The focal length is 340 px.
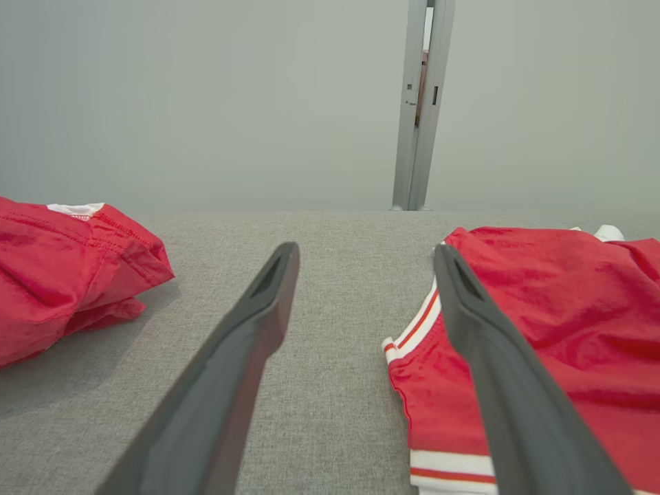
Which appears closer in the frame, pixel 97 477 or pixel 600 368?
pixel 97 477

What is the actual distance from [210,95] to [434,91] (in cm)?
43.5

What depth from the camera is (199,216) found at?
44.9 centimetres

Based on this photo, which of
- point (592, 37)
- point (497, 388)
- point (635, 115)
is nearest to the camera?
point (497, 388)

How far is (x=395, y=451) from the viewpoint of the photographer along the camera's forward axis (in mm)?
187

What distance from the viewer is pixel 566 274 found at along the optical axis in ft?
0.79

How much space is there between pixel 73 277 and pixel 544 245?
358 mm

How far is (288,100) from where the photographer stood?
25.45 inches

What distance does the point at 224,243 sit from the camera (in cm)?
37.4

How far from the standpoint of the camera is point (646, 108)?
25.11 inches

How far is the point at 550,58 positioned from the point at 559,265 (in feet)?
1.85

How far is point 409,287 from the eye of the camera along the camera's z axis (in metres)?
0.30

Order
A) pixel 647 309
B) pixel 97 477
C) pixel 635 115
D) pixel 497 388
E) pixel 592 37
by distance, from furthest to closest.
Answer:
pixel 635 115 → pixel 592 37 → pixel 647 309 → pixel 97 477 → pixel 497 388

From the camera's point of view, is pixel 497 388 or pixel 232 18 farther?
pixel 232 18

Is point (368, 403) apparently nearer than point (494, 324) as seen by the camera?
No

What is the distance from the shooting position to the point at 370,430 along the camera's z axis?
0.645ft

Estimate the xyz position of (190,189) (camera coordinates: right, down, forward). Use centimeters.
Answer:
(-30.3, -12.7, 74.5)

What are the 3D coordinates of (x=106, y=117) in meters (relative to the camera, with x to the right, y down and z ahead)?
(-0.439, -0.255, 0.666)

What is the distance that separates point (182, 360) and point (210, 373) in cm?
20.1

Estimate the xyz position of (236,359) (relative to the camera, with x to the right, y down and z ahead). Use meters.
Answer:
(-0.019, 0.022, 0.069)

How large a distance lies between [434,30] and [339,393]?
63.7 centimetres

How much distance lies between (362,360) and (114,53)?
70.4cm

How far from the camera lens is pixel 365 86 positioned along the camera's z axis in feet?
2.07
